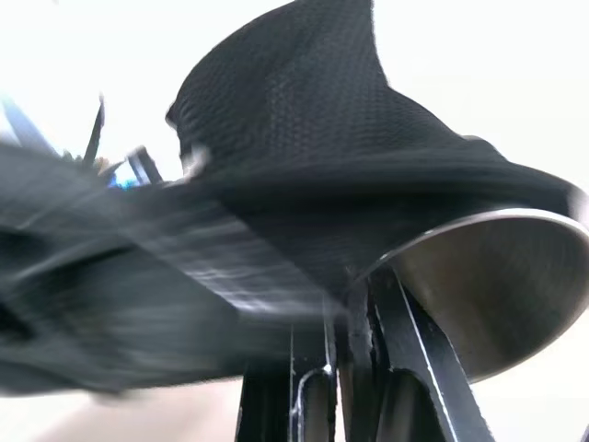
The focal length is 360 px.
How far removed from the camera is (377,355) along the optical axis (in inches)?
2.51

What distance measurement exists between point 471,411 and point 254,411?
3.4 cm

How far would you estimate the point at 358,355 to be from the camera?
0.218 feet

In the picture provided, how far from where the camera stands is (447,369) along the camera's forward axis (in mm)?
60

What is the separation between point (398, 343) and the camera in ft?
0.205

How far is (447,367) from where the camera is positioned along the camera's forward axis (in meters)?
0.060

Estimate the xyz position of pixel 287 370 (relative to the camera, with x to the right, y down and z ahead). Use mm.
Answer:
(-1, 25, 61)

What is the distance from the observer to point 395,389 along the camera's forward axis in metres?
0.060

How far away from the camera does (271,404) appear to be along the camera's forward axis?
0.185 ft

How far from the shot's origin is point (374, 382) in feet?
0.212

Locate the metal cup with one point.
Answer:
(493,277)

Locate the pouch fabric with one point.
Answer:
(304,139)

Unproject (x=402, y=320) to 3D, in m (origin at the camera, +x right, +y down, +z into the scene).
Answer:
(0.020, 0.019, 0.067)
